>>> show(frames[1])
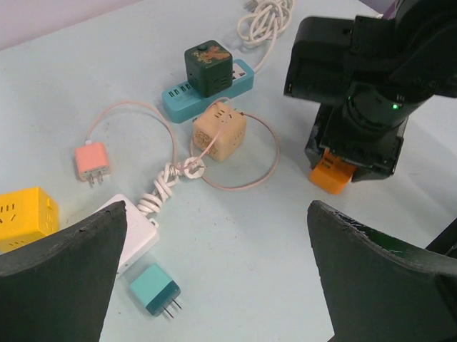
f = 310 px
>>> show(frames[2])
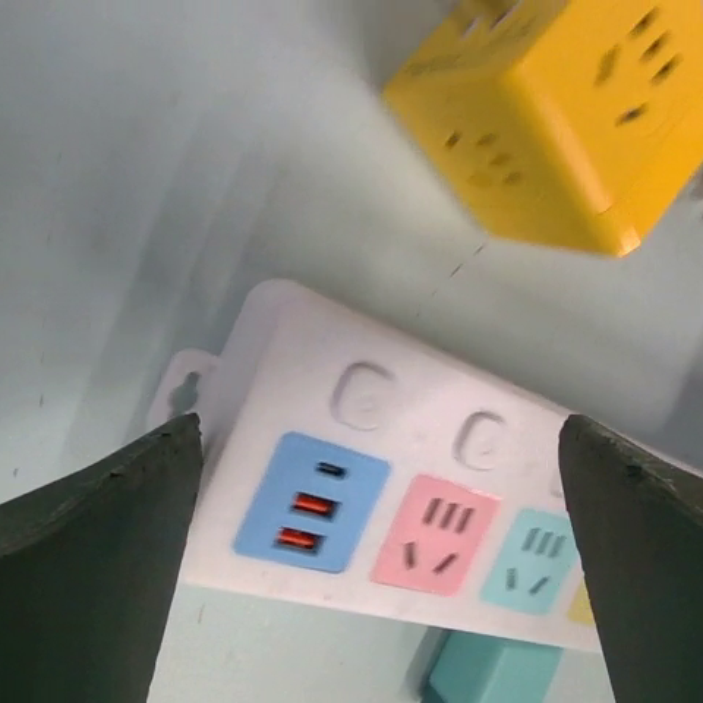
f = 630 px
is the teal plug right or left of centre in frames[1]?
left
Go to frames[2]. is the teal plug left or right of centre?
right
